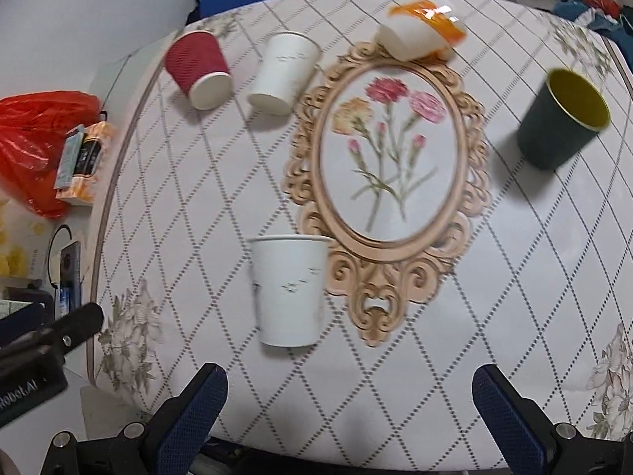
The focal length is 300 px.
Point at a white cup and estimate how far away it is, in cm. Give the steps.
Location: (290, 265)
Opposite edges: (290, 234), (290, 346)
Size in the image = 346 − 234 = 112 px
Physical size ≈ 9.0 cm
Depth = focal length × physical size / size in the image = 300 × 9.0 / 112 = 24.1 cm
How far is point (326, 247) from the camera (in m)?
0.25
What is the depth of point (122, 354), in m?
0.32
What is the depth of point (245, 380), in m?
0.29
